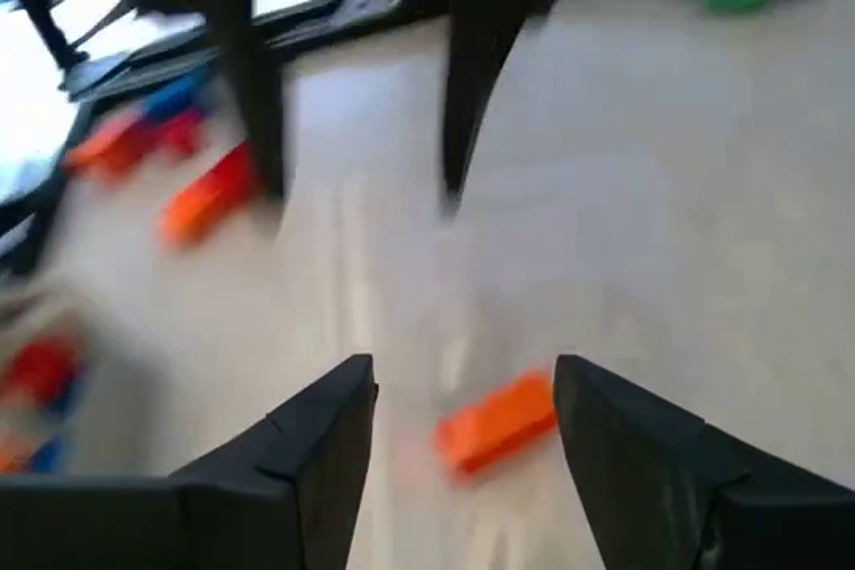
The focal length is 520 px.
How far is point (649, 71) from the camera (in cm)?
39.2
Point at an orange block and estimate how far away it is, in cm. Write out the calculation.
Location: (491, 428)
Edges: (486, 400), (516, 451)
Size in pixels = sqrt((516 - 486)^2 + (451 - 400)^2) = 59 px
True size ≈ 2.8 cm
Distance from the camera = focal length * true size / size in pixels = 520 * 2.8 / 59 = 24.7 cm
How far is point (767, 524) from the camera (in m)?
0.049
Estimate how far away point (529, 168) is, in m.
0.367
